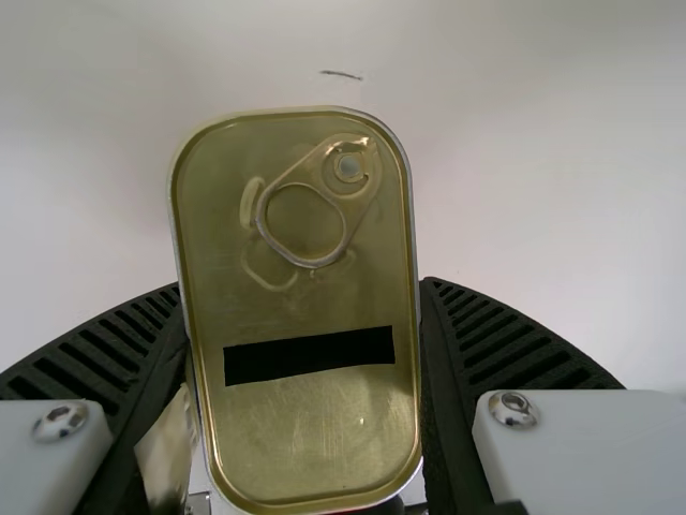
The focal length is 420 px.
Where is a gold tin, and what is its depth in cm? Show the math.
Position in the image: (311, 429)
Edges: (186, 322), (418, 303)
Span in the image = sqrt((418 - 186)^2 + (322 - 303)^2) = 233 px
Physical span: about 5.6 cm
Distance = focal length * physical span / span in the image = 420 * 5.6 / 233 = 10.1 cm
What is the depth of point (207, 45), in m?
0.213
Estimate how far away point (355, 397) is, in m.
0.105
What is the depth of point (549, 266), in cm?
27.8
